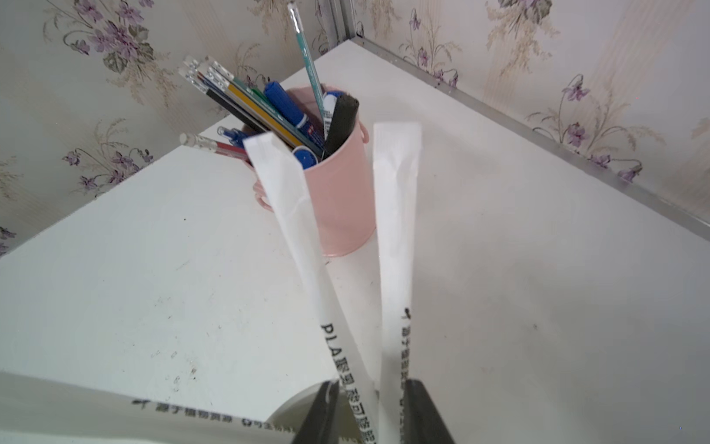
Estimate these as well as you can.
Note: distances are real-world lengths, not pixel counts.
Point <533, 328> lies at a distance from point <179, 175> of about 435 millimetres.
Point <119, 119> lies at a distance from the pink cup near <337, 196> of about 412 millimetres.
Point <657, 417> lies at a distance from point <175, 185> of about 507 millimetres.
